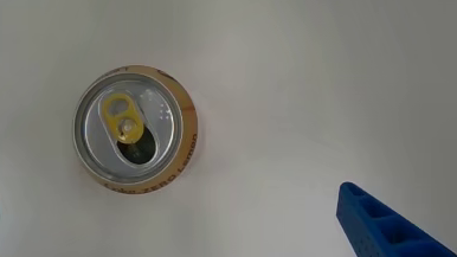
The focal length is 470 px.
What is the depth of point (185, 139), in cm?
22.7
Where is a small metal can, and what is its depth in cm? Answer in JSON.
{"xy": [128, 129], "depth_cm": 22.7}
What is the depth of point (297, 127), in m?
0.341
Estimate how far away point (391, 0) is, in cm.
35.0
